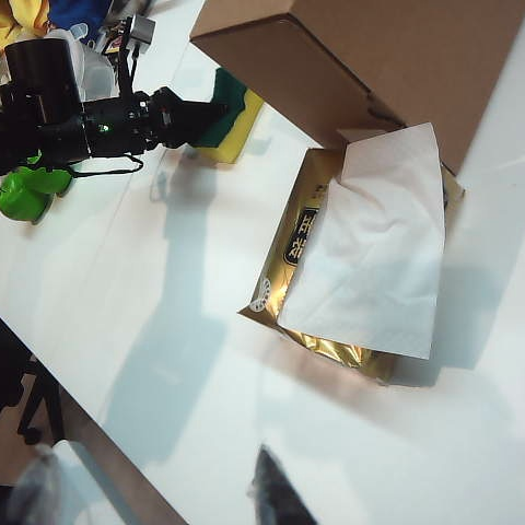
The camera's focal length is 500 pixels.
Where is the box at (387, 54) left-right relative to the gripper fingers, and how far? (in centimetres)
Right 10.0 cm.
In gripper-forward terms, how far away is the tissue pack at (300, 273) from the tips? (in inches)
About 8.1 in.
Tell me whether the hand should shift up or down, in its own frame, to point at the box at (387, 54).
Up.
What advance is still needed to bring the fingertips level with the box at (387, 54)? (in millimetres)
About 222 mm.
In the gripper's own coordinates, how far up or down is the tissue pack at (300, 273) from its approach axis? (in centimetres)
Down 9.2 cm.
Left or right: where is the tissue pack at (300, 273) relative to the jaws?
Right.
